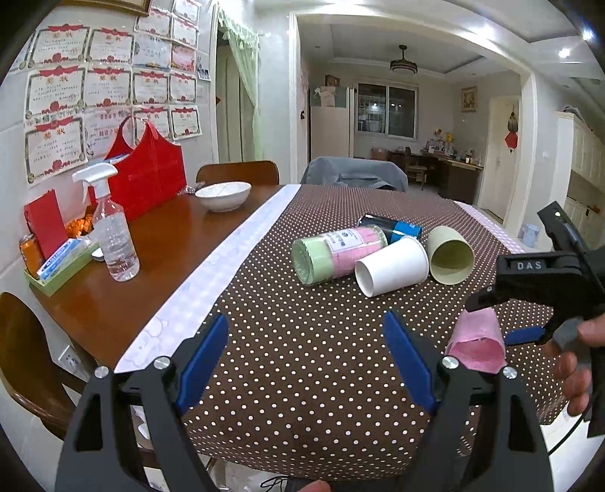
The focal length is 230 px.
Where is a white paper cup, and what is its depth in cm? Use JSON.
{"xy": [393, 265], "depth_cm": 28.3}
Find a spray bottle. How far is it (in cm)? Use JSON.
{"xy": [113, 235], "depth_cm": 30.5}
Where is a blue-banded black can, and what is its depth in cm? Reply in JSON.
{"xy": [397, 226], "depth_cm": 36.3}
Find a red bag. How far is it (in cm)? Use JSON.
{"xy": [148, 170], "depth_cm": 64.3}
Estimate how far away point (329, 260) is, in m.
0.301
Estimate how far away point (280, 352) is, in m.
0.226
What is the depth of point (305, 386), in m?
0.189
